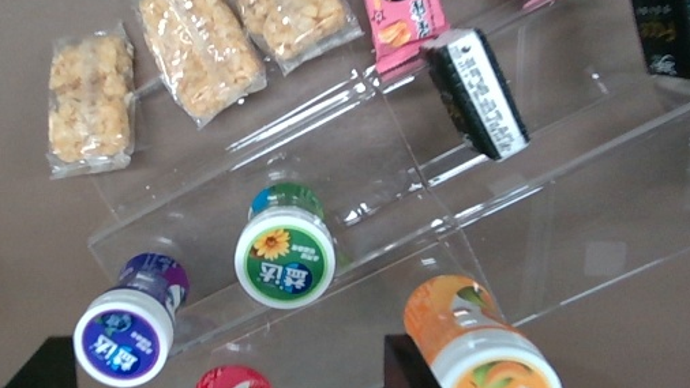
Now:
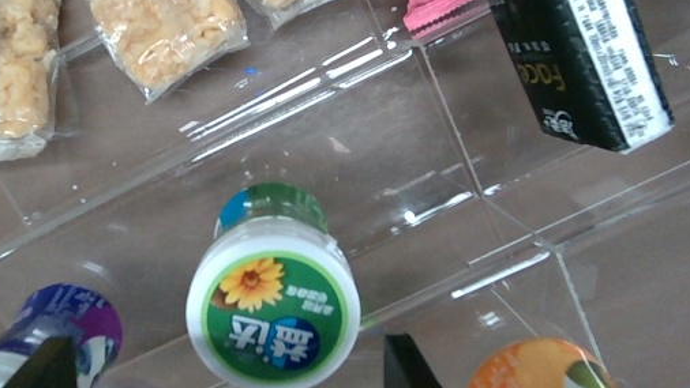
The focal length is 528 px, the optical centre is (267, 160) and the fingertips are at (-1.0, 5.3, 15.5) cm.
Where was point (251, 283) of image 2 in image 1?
[271, 244]
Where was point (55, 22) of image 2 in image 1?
[130, 71]
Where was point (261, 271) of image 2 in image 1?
[277, 236]
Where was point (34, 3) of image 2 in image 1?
[117, 60]
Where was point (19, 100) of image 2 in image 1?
[112, 129]
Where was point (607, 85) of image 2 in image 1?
[485, 120]
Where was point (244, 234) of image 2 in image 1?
[267, 216]
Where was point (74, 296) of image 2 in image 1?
[158, 260]
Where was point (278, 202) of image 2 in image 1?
[289, 196]
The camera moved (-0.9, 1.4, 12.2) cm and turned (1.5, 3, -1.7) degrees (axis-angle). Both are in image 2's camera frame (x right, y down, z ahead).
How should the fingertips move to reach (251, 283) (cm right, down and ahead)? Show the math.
In image 1: (271, 244)
Lens distortion: small, but the point shifts too little to triangulate reliably
Depth ≈ 16.3 cm
Right of the camera = (x - centre x) * depth / focal length = (251 - 267) * 16.3 / 528 = -0.5 cm
Down from the camera = (y - centre y) * depth / focal length = (283 - 160) * 16.3 / 528 = 3.8 cm
From the fingertips = (right, down, depth) - fingertips = (-0.5, 3.8, 16.3) - (-1.0, 5.3, 15.5) = (0.5, -1.5, 0.8) cm
Between the fingers? maybe
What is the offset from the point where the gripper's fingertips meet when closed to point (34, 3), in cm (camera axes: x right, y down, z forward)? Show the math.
In image 1: (117, 60)
Lens distortion: small
With the camera's turn undone = (117, 60) rotated by (-1.5, -3, 1.7) degrees = (90, 68)
Shift in y = 68 - 3 = 65 px
Pixels from centre = 68 - 160 = -92 px
Depth = (focal length * move down - pixels from centre * move ahead) / shift = (528 * 1.4 - (-92) * 12.2) / 65 = (739.2 - (-1122.4)) / 65 = 1861.6 / 65 = 28.6 cm
Right of the camera ≈ -12.8 cm
Down from the camera ≈ -8.6 cm
From the fingertips = (right, down, depth) - fingertips = (-12.8, -8.6, 28.6) - (-1.0, 5.3, 15.5) = (-11.8, -13.9, 13.1) cm
Between the fingers? no
